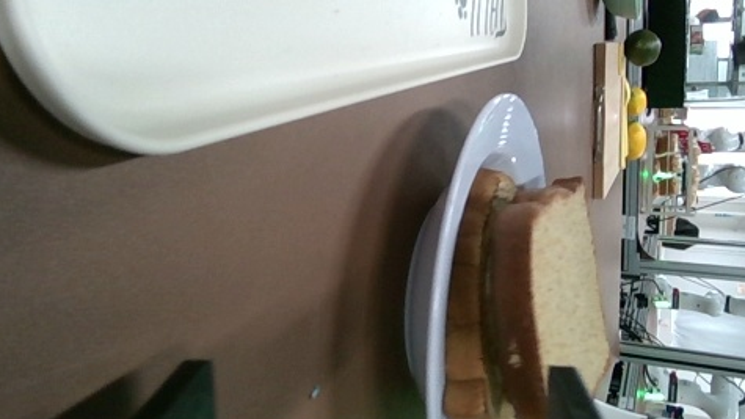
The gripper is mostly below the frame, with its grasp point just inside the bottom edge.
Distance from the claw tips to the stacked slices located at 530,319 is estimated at 10.4 centimetres.
